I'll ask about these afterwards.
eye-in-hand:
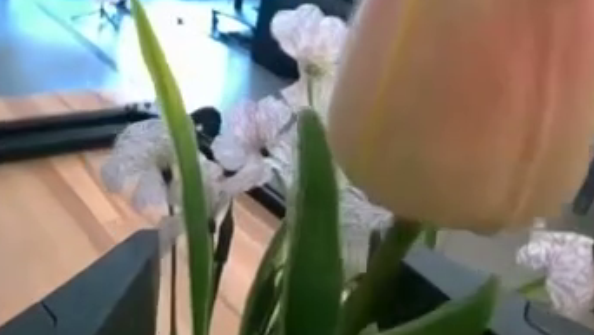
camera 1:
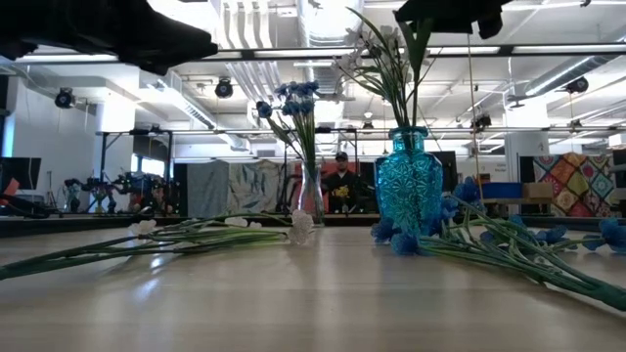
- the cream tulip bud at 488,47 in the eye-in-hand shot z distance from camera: 6.4 cm
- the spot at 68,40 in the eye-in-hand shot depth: 363.0 cm
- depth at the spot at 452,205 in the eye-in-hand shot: 7.1 cm
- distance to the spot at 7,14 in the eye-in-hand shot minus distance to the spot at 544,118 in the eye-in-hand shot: 378.5 cm
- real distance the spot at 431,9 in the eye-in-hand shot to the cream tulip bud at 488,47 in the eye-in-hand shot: 0.7 cm
